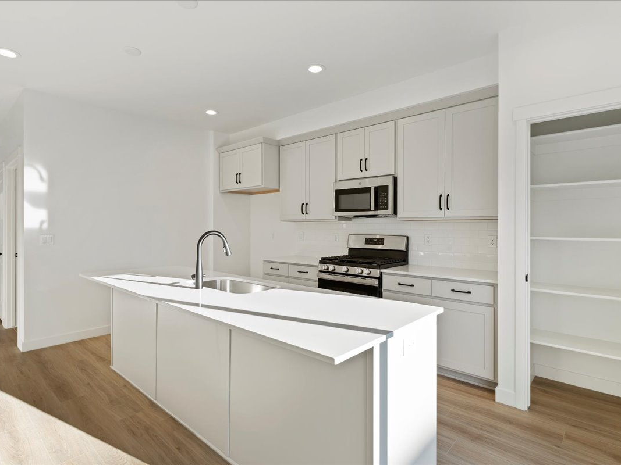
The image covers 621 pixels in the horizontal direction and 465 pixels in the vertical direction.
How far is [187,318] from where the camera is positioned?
2.15 meters

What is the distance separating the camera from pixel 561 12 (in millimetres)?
2313

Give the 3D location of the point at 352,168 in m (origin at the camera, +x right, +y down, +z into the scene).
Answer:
(0.45, -0.68, 3.81)

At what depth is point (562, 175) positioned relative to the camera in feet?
9.37

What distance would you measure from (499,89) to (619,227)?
1320mm

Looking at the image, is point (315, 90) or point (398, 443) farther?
point (315, 90)

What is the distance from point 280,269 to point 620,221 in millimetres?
3180

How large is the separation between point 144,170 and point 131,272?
191 cm

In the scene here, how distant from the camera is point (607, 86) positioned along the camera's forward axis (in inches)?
86.5

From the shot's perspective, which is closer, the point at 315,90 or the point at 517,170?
the point at 517,170

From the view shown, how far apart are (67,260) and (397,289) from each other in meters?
3.57

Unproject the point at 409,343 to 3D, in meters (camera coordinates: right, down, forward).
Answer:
(0.45, 0.50, 1.61)

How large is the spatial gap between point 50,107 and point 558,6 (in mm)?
4637

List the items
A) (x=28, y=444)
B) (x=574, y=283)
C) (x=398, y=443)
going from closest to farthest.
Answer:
(x=398, y=443) < (x=28, y=444) < (x=574, y=283)

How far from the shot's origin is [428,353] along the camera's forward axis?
69.5 inches

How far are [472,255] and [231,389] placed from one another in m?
2.46

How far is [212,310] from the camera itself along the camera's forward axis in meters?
1.81

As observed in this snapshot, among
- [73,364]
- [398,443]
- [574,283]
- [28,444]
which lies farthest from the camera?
[73,364]

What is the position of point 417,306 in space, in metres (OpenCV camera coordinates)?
(0.58, 0.40, 1.92)

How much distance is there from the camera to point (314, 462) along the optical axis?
151 cm

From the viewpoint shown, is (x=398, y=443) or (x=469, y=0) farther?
(x=469, y=0)

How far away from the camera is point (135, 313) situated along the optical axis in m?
2.74

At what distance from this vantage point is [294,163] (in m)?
4.44
